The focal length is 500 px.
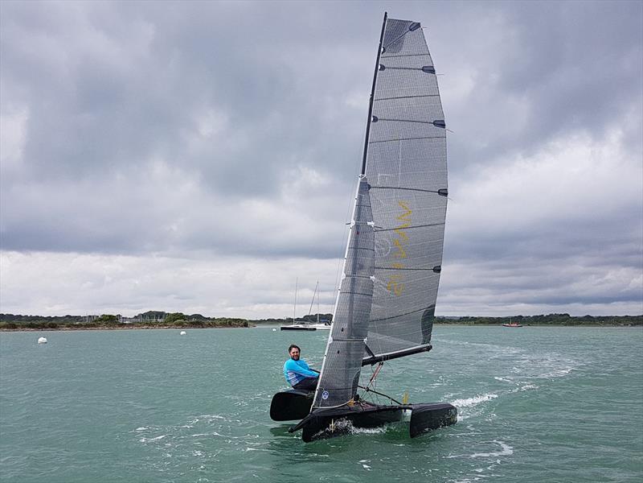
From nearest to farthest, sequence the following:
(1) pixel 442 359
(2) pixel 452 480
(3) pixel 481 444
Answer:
(2) pixel 452 480, (3) pixel 481 444, (1) pixel 442 359

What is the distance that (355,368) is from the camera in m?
14.1

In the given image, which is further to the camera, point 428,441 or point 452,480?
point 428,441

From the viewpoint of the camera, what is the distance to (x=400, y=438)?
14164mm

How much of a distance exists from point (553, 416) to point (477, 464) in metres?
7.06

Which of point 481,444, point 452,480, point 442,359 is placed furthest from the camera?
point 442,359

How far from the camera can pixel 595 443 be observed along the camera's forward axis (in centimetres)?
1383

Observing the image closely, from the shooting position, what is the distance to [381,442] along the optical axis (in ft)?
45.0

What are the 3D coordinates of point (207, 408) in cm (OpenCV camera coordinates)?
(-436, 639, 1933)

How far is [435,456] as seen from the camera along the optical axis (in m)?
12.7

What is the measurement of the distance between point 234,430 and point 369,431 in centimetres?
419

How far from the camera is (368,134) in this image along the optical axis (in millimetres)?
14617

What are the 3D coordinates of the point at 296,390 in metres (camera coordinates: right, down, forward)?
(-0.77, 4.52, 15.39)

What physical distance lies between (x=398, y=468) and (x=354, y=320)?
3920 mm

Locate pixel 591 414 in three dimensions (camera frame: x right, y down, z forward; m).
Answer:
(9.53, 6.09, 17.83)

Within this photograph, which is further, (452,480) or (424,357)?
(424,357)

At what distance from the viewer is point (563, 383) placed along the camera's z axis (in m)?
25.4

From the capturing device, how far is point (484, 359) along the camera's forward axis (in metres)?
39.8

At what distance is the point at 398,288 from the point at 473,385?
38.9 feet

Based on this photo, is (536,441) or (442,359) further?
(442,359)

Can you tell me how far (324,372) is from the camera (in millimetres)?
13586

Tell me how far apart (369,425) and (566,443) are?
540 cm

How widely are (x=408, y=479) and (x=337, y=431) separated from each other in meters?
3.05
